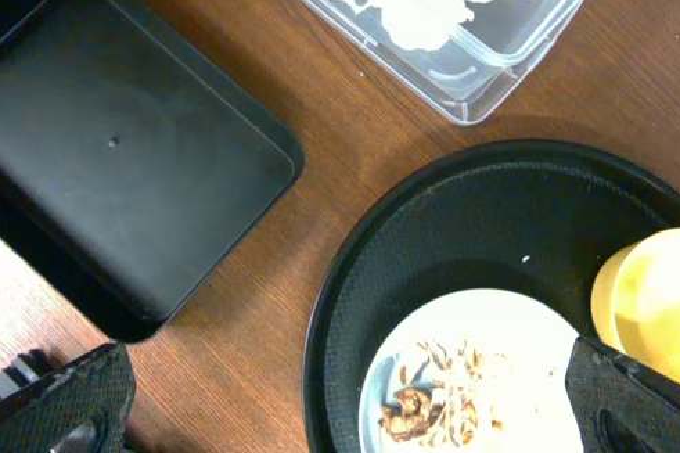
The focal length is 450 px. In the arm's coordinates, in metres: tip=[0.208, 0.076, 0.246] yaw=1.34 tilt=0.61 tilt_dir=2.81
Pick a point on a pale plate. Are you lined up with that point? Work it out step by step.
Pale plate: at (511, 326)
Where the gripper would land if it went straight down: (328, 298)
Offset right in the image: about 0.142 m
Offset up in the image: about -0.021 m
Image right, in the arm's axes = (cos(yaw), sin(yaw)) = (cos(1.34), sin(1.34)) = (0.229, 0.973)
Image up, in the arm's axes = (-sin(yaw), cos(yaw)) = (-0.973, 0.229)
Move = offset right * image right + offset up * image up = 0.142 * (0.229, 0.973) + (-0.021) * (-0.973, 0.229) = (0.053, 0.133) m
Goal = tip + move = (0.208, 0.076) + (0.053, 0.133) = (0.261, 0.209) m
Length of the move = sqrt(0.053^2 + 0.133^2) = 0.143 m
Lined up (within 0.02 m)? 0.143 >= 0.02, so no
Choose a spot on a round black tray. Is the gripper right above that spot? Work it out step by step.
Round black tray: at (514, 215)
Where the gripper would land if it went straight down: (328, 298)
Offset right in the image: about 0.150 m
Offset up in the image: about 0.066 m
Image right, in the arm's axes = (cos(yaw), sin(yaw)) = (cos(1.34), sin(1.34)) = (0.229, 0.973)
Image up, in the arm's axes = (-sin(yaw), cos(yaw)) = (-0.973, 0.229)
Move = offset right * image right + offset up * image up = 0.150 * (0.229, 0.973) + 0.066 * (-0.973, 0.229) = (-0.030, 0.161) m
Goal = tip + move = (0.208, 0.076) + (-0.030, 0.161) = (0.178, 0.237) m
Length of the move = sqrt((-0.030)^2 + 0.161^2) = 0.164 m
Lined up (within 0.02 m)? 0.164 >= 0.02, so no
